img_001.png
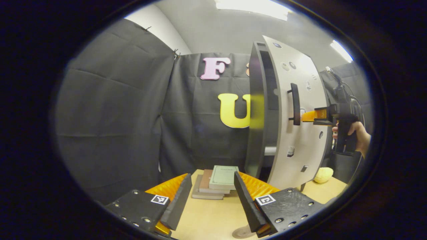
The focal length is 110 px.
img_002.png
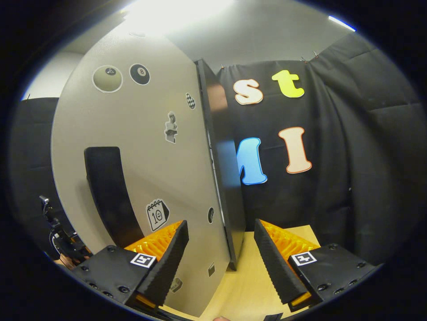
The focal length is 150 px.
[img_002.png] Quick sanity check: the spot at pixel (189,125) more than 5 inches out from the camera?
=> Yep
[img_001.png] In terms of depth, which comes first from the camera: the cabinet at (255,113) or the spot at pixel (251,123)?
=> The cabinet at (255,113)
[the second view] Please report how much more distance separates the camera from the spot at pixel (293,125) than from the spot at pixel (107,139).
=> 23.3 inches
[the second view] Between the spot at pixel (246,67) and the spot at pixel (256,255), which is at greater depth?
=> The spot at pixel (246,67)
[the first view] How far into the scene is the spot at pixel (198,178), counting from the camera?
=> 24.9 inches
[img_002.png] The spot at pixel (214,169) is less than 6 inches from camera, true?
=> Nope
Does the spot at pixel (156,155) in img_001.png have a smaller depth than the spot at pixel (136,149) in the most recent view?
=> Nope
